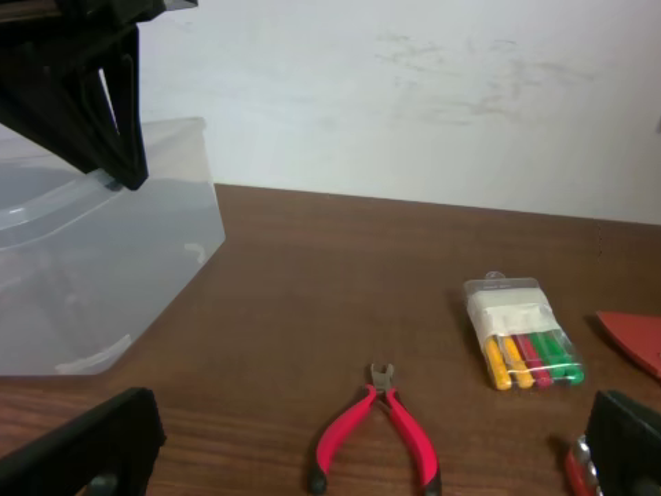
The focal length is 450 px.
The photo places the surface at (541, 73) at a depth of twenty-one inches.
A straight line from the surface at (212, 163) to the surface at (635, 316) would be twenty-one inches long.
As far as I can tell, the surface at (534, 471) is ten inches from the camera.
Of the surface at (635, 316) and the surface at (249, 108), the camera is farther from the surface at (249, 108).
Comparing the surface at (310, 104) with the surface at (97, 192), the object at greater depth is the surface at (310, 104).
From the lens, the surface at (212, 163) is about twenty-five inches away.
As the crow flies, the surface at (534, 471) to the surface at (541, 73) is eighteen inches.
